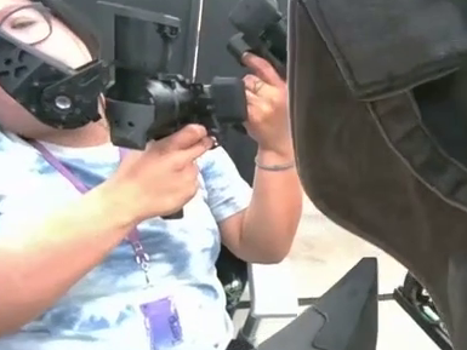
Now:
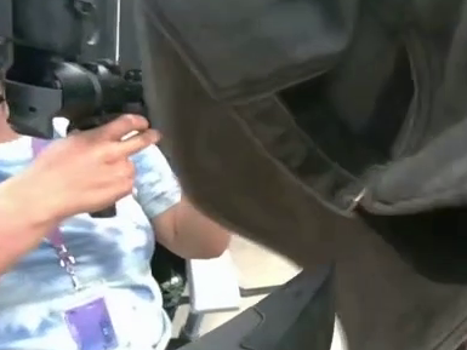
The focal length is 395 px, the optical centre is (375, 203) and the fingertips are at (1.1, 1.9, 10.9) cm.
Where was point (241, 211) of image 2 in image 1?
[357, 210]
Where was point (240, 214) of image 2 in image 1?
[355, 213]
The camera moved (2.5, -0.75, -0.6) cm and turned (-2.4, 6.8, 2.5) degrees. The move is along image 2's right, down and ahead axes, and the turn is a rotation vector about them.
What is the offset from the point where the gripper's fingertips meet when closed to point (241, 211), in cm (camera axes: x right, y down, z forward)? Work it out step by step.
In image 1: (357, 210)
Lens distortion: small
Corrected for the turn = (357, 210) rotated by (2.4, -6.8, -2.5) degrees = (310, 195)
Shift in x = 310 − 241 = 69 px
Pixels from centre = 310 − 375 = -65 px
Depth = (focal length × move right − pixels from centre × move ahead) ÷ shift = (395 × 2.5 − (-65) × (-0.6)) ÷ 69 = (987.5 − 39) ÷ 69 = 948.5 ÷ 69 = 13.7 cm
Right of the camera = (x − centre x) × depth ÷ focal length = (241 − 375) × 13.7 ÷ 395 = -4.6 cm
Down from the camera = (y − centre y) × depth ÷ focal length = (211 − 203) × 13.7 ÷ 395 = 0.3 cm
Offset = (right, down, depth) − fingertips = (-4.6, 0.3, 13.7) − (1.1, 1.9, 10.9) = (-5.7, -1.6, 2.8) cm
Would the fingertips close on that exact spot? no
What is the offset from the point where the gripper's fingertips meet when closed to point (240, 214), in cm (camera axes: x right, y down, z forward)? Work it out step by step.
In image 1: (355, 213)
Lens distortion: small
Corrected for the turn = (355, 213) rotated by (2.4, -6.8, -2.5) degrees = (308, 198)
Shift in x = 308 − 240 = 68 px
Pixels from centre = 308 − 375 = -67 px
Depth = (focal length × move right − pixels from centre × move ahead) ÷ shift = (395 × 2.5 − (-67) × (-0.6)) ÷ 68 = (987.5 − 40.2) ÷ 68 = 947.3 ÷ 68 = 13.9 cm
Right of the camera = (x − centre x) × depth ÷ focal length = (240 − 375) × 13.9 ÷ 395 = -4.8 cm
Down from the camera = (y − centre y) × depth ÷ focal length = (214 − 203) × 13.9 ÷ 395 = 0.4 cm
Offset = (right, down, depth) − fingertips = (-4.8, 0.4, 13.9) − (1.1, 1.9, 10.9) = (-5.9, -1.5, 3.0) cm
Would the fingertips close on that exact spot? no
